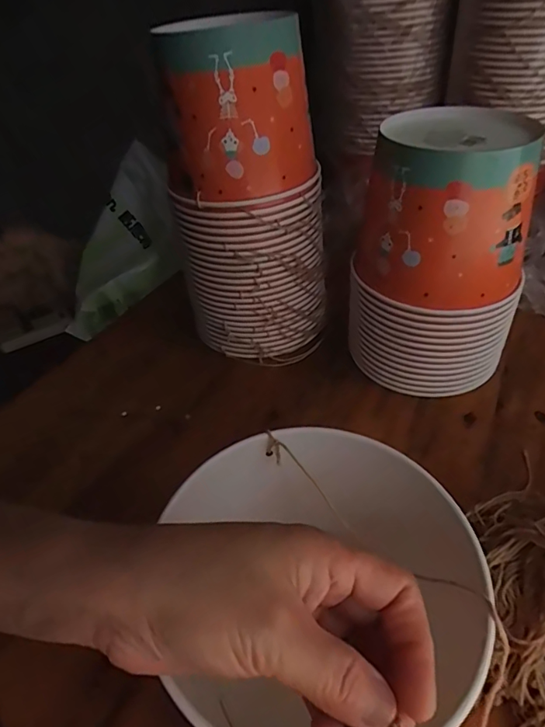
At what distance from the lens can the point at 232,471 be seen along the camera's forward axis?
294 millimetres

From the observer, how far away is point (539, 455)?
427 mm

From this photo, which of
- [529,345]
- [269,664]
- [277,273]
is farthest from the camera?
[529,345]

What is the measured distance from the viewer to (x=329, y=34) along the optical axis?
0.56 metres

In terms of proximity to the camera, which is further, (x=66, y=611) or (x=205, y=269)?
(x=205, y=269)

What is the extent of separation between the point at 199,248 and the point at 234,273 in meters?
0.05

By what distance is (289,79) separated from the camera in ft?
1.25

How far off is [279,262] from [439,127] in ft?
0.59

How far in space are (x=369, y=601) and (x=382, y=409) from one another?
1.002ft

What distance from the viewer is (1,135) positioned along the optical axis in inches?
36.05

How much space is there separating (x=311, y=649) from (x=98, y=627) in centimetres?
7.7

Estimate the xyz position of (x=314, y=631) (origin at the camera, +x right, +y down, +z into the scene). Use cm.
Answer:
(1.4, 9.3, 17.0)

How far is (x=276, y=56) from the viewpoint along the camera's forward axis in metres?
0.36

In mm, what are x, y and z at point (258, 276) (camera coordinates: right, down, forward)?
(-14, -87, 475)

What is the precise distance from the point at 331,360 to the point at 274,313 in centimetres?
8.3

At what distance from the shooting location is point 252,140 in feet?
1.29

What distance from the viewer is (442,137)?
0.39 meters

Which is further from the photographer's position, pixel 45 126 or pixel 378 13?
pixel 45 126

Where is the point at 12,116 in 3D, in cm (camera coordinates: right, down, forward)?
(-45.7, -43.5, 81.7)

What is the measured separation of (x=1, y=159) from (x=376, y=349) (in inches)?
38.62

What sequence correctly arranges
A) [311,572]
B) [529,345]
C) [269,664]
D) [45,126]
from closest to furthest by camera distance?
[269,664] → [311,572] → [529,345] → [45,126]

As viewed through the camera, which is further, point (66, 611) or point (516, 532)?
point (516, 532)

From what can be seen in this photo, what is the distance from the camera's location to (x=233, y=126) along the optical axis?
1.252 feet
